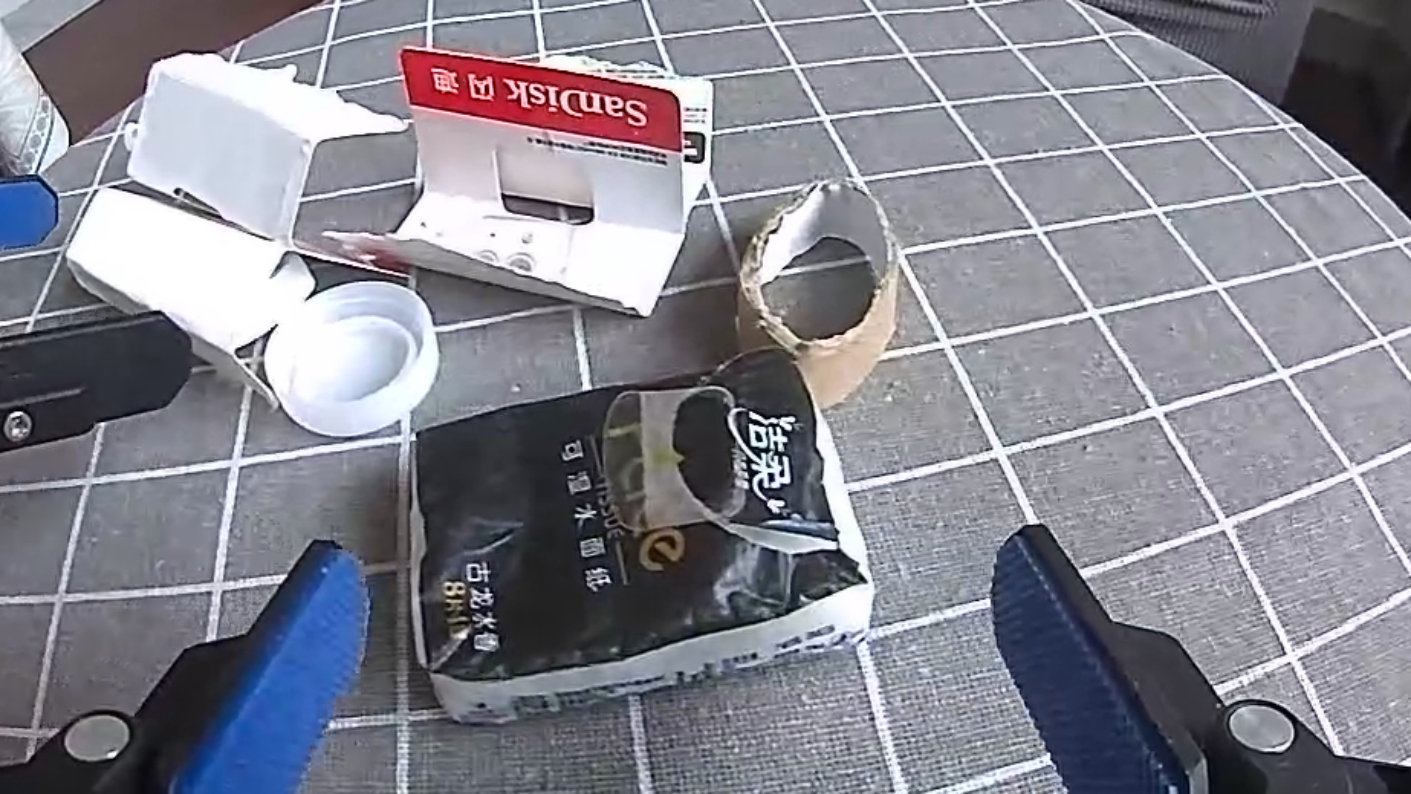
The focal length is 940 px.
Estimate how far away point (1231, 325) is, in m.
0.21
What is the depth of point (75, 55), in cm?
162.7
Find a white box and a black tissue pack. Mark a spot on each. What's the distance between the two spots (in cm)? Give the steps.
White box: pixel (182, 263), depth ~ 18.7 cm
Black tissue pack: pixel (635, 533), depth ~ 14.9 cm
Offset in the image plane ~ 11.1 cm
Depth offset = 18.7 - 14.9 = 3.8 cm
Total distance = sqrt(offset in the image plane**2 + depth offset**2) = sqrt(11.1**2 + 3.8**2) = 11.7 cm
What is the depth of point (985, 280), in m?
0.23
